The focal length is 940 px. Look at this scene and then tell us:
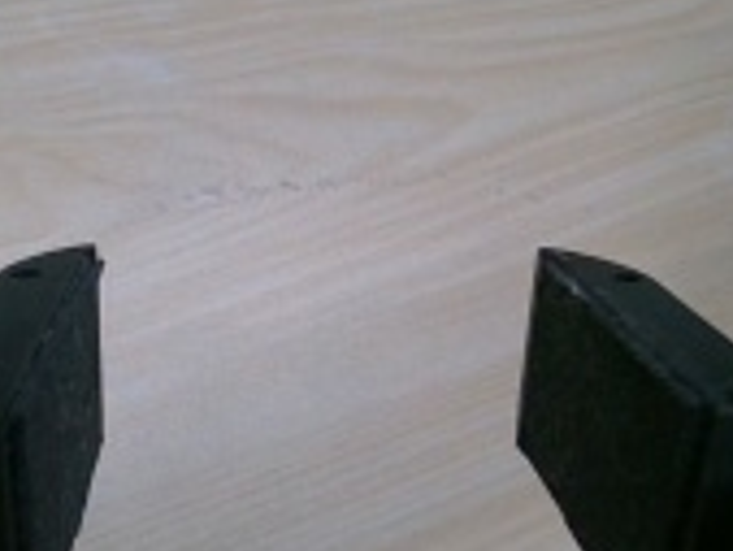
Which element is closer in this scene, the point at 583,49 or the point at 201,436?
the point at 201,436

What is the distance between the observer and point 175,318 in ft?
0.69

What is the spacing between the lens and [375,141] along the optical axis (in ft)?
0.86

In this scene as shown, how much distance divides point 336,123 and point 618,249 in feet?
0.28

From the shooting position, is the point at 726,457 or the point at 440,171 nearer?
the point at 726,457

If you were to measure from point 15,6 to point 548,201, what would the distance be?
15.5cm

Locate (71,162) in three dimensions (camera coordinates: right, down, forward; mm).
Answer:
(-72, -28, 225)

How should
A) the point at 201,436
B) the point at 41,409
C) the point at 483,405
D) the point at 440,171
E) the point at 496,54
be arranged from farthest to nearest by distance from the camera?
the point at 496,54 > the point at 440,171 > the point at 483,405 > the point at 201,436 > the point at 41,409

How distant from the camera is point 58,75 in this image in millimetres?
239

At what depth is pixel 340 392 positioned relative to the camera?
21.4cm

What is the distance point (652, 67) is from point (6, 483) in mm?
285

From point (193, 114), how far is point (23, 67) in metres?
0.04

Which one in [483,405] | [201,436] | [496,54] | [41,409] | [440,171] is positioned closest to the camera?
[41,409]

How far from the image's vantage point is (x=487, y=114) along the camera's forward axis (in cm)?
28.2

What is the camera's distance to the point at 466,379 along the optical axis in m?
0.23

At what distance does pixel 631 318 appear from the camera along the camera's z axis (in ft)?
0.32

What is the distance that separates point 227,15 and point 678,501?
0.22 meters

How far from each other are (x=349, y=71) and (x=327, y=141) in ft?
0.10

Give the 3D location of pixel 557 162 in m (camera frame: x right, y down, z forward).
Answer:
(0.053, -0.032, 0.280)

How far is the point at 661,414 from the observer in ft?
0.28

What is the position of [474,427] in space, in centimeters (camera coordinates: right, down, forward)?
(2.4, 3.5, 22.1)

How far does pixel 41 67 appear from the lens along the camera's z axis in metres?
0.24

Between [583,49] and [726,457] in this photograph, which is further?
[583,49]
